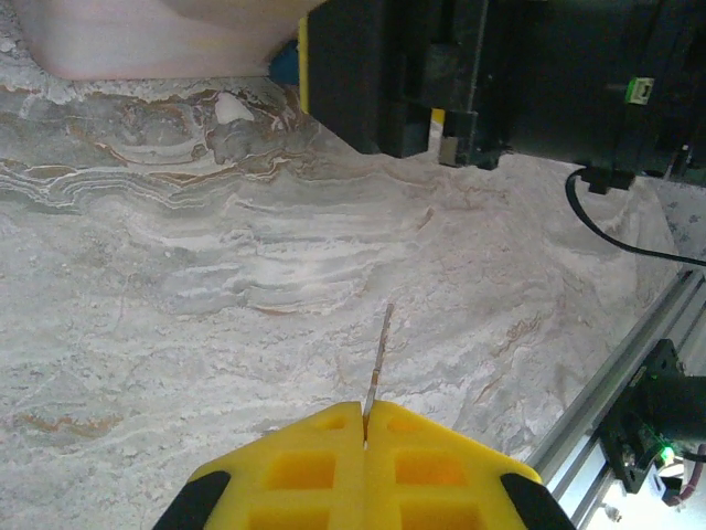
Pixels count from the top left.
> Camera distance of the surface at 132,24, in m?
0.165 metres
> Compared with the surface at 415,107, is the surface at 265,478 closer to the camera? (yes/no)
yes
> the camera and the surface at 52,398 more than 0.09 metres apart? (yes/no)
yes
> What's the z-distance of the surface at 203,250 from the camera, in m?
0.212 metres
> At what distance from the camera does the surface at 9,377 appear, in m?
0.160 metres
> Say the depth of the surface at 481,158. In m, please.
0.155 metres
